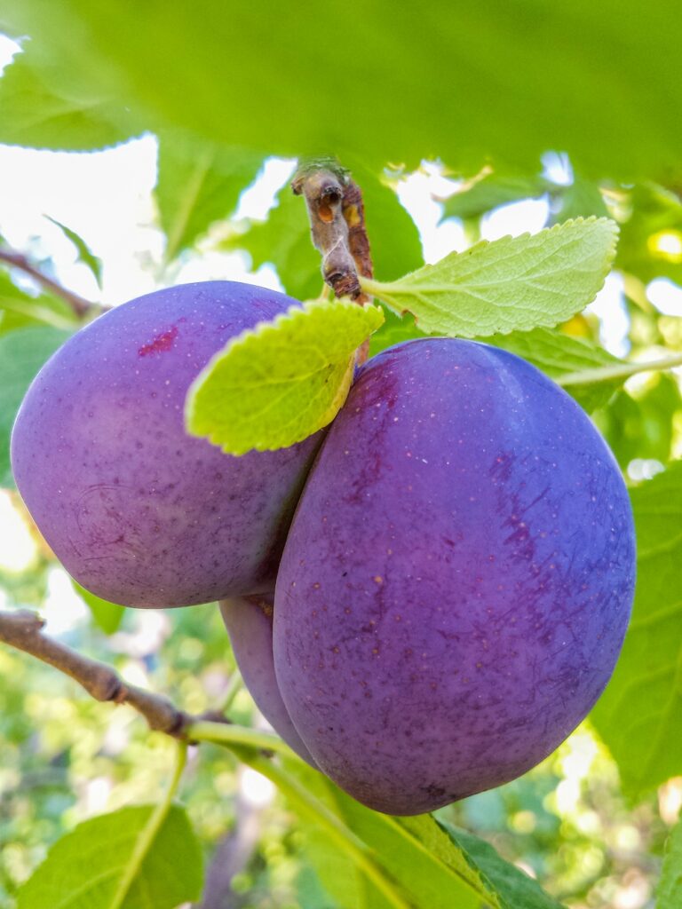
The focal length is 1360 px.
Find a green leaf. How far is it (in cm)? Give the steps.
Position in the image: (507, 281)
Edge pixels: (391, 307), (614, 253)
Span in pixels = sqrt((614 - 391)**2 + (307 - 253)**2) = 229 px
Real span ~ 2.9 cm
Distance from the camera = focal length * real span / span in pixels = 1360 * 2.9 / 229 = 17.2 cm
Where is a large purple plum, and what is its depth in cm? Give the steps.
Position in the image: (452, 578)
Edge pixels: (405, 810), (495, 349)
Span in pixels = sqrt((495 - 405)**2 + (810 - 349)**2) = 470 px
Real span ~ 5.5 cm
Distance from the camera = focal length * real span / span in pixels = 1360 * 5.5 / 470 = 15.9 cm
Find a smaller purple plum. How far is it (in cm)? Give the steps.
Position in the image: (148, 455)
Edge pixels: (135, 300), (173, 605)
Span in pixels = sqrt((173 - 135)**2 + (605 - 300)**2) = 307 px
Real span ~ 3.8 cm
Distance from the camera = focal length * real span / span in pixels = 1360 * 3.8 / 307 = 16.8 cm
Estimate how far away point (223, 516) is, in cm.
16.8
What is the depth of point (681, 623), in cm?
23.7
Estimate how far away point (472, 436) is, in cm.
16.1
